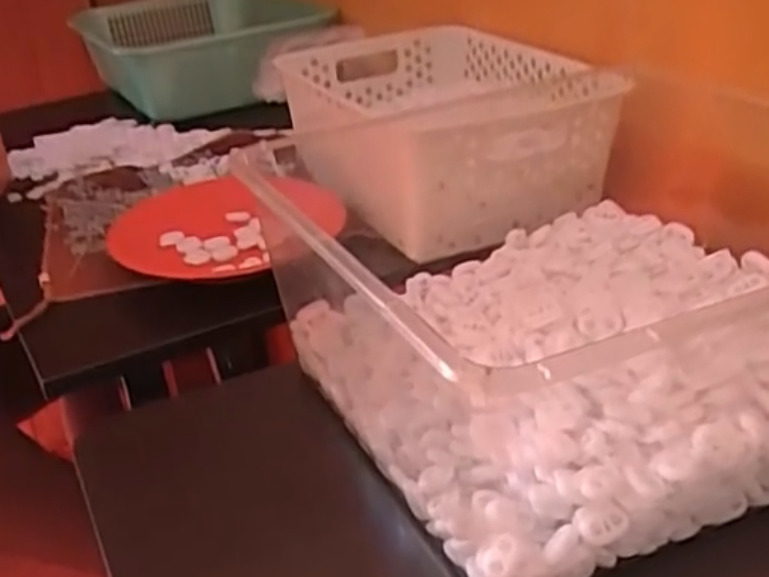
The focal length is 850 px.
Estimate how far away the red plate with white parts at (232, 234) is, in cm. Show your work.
Edges: (108, 254), (341, 202)
True span ≈ 20.2 cm
Span in the image = √((341 − 108)² + (254 − 202)²) = 239 px
Depth = focal length × true span / span in the image = 850 × 20.2 / 239 = 71.8 cm
